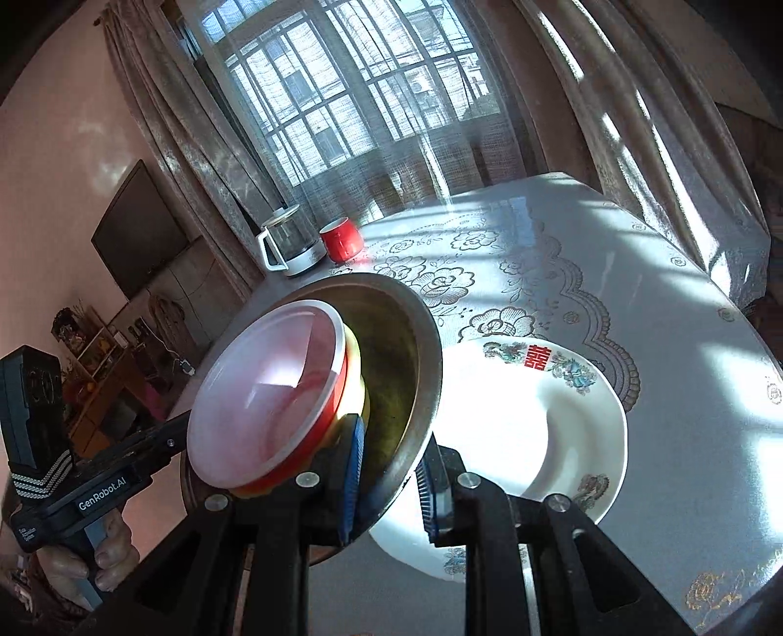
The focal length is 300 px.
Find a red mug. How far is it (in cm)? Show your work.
Location: (341, 237)
Edge pixels: (326, 249), (358, 231)
Span in pixels = √((358 − 326)² + (249 − 231)²) = 37 px
True span ≈ 8.6 cm
Distance from the camera = focal length × true span / span in pixels = 300 × 8.6 / 37 = 69.7 cm
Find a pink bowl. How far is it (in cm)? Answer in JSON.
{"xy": [259, 400], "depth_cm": 17.5}
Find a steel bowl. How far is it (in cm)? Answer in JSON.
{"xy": [395, 329], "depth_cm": 14.5}
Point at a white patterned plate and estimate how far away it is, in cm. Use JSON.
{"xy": [531, 418], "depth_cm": 20.9}
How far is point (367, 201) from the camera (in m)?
1.092
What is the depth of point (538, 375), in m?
0.220
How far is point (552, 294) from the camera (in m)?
0.330
